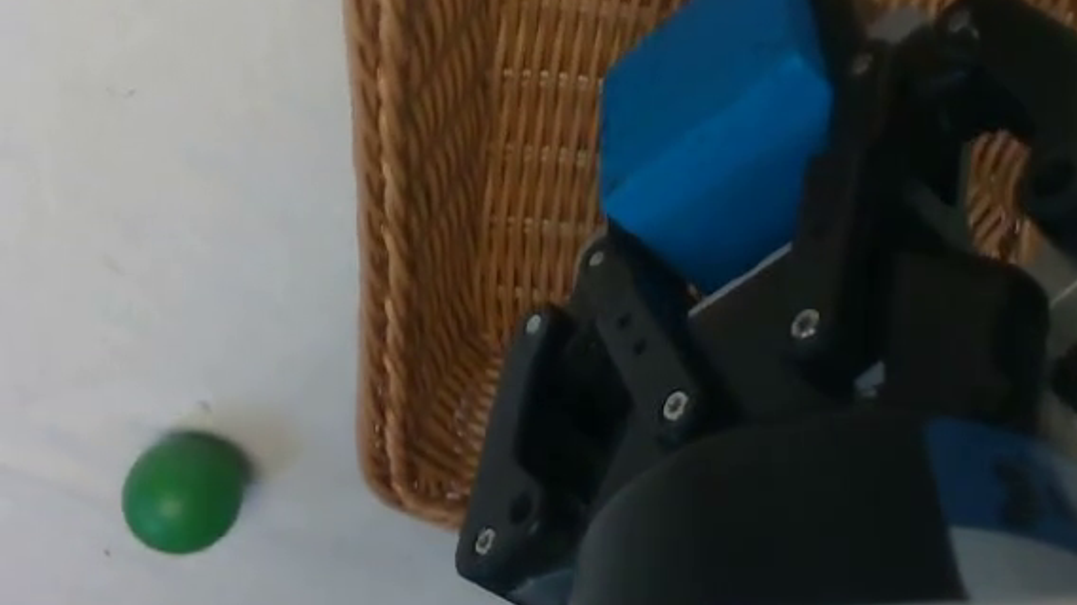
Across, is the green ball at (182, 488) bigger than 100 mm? Nope
